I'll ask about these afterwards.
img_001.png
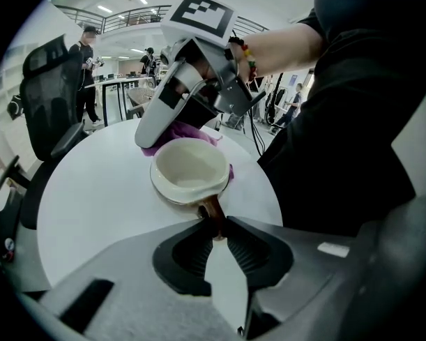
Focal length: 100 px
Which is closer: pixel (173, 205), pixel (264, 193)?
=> Pixel (173, 205).
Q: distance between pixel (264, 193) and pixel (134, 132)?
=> 36.5 cm.
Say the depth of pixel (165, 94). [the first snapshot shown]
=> 8.7 cm.
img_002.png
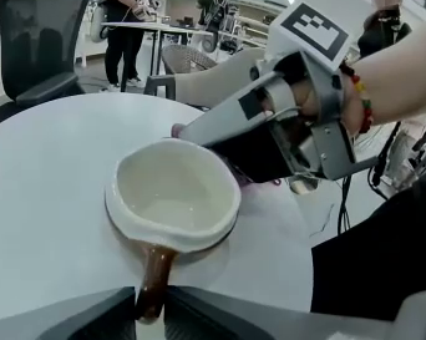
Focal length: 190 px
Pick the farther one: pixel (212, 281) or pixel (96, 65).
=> Pixel (96, 65).
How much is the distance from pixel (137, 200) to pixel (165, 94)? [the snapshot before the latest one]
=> 15.0 cm.
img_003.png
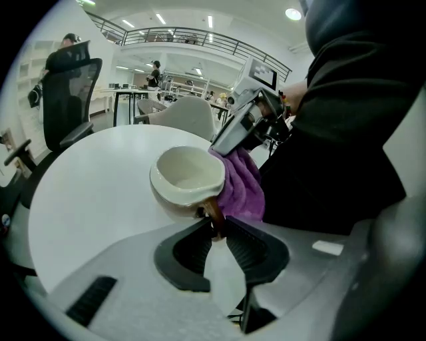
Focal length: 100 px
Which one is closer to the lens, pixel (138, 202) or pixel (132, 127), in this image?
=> Pixel (138, 202).
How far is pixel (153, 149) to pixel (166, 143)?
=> 5.1 cm.
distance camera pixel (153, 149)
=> 23.7 cm.
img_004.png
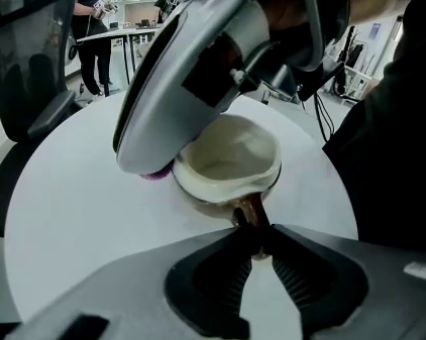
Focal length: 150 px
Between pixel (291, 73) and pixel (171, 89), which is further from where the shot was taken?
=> Pixel (291, 73).
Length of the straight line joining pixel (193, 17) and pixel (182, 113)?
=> 5.5 cm.
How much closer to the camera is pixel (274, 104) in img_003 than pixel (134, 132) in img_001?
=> 11.2 cm.
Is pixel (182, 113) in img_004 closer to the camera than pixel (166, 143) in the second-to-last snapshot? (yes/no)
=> Yes.
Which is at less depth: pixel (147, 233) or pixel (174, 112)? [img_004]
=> Pixel (174, 112).
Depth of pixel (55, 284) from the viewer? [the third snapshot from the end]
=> 10.2 cm.
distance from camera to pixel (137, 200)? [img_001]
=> 14.2 cm.
